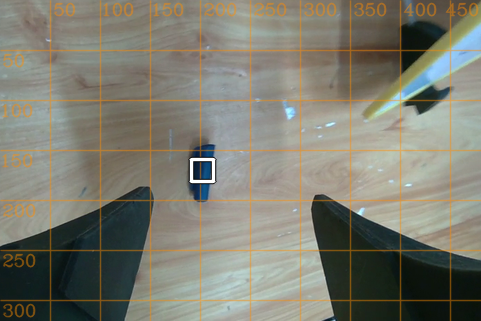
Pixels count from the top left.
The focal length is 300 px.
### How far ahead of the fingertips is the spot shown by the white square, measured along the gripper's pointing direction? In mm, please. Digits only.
46

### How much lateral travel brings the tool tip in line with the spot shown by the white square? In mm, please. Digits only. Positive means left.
21

